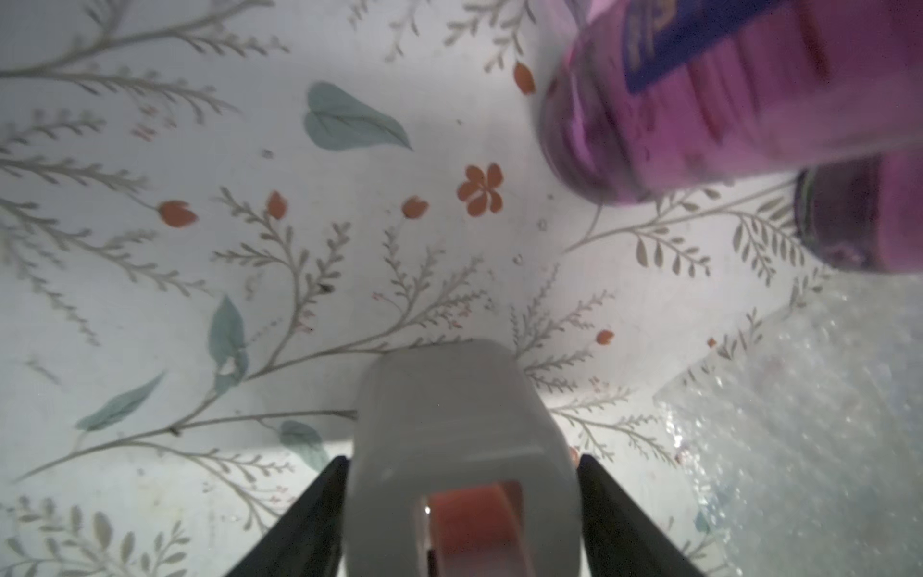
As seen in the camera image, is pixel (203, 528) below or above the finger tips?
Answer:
below
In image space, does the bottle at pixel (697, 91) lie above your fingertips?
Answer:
yes
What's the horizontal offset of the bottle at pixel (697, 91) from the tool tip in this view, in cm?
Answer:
4.2 cm to the right
